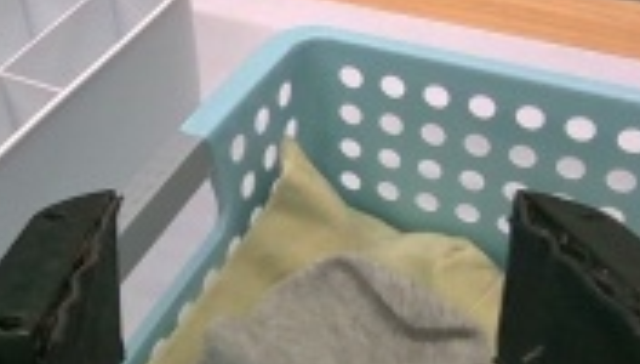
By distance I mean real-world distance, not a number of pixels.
For the log: distance between point (459, 136) and point (558, 176)?

33mm.

What distance is point (154, 187) from the camera at?

217mm.

What depth would a depth sensor at the camera report for point (201, 5)?

446mm.

